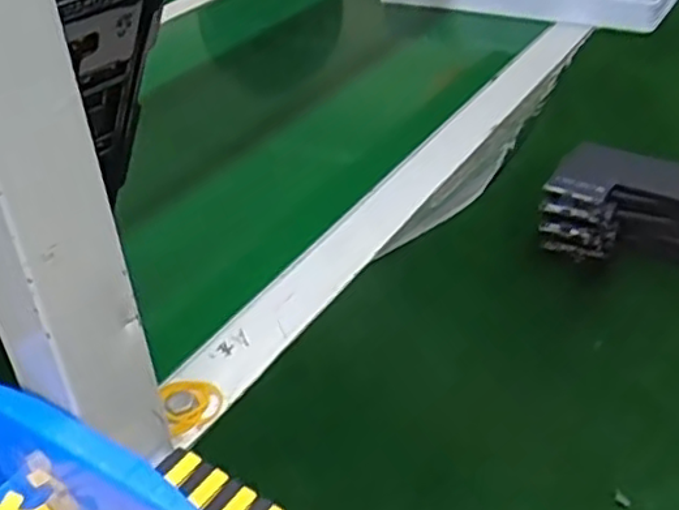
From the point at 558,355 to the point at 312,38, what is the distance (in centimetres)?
128.4

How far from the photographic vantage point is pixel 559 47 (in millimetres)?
729

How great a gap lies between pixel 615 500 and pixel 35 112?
0.28 m

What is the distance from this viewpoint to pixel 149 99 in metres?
1.14

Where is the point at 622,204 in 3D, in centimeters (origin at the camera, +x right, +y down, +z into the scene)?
(17.1, -3.1, 46.5)

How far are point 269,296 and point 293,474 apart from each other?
14.5 centimetres

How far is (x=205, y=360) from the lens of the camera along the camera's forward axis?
0.43 metres

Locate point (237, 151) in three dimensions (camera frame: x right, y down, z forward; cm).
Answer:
(-14.9, -15.1, 115.0)

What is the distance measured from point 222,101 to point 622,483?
89.5 cm

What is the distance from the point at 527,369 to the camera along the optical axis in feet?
1.34

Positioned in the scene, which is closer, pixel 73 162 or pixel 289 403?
pixel 73 162

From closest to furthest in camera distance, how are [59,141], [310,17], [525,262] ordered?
1. [59,141]
2. [525,262]
3. [310,17]

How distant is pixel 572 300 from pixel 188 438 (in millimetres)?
222

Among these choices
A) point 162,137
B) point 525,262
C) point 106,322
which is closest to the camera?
point 106,322

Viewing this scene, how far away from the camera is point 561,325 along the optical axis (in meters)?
0.43

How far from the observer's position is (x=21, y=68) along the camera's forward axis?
0.25 m

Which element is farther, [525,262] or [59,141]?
[525,262]

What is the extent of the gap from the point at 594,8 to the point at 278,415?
0.57m

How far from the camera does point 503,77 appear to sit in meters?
0.68

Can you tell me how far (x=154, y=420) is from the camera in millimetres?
362

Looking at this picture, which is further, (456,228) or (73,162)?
(456,228)

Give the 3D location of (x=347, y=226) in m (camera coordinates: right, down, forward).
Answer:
(0.005, -0.020, 0.533)

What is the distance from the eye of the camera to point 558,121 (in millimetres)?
595
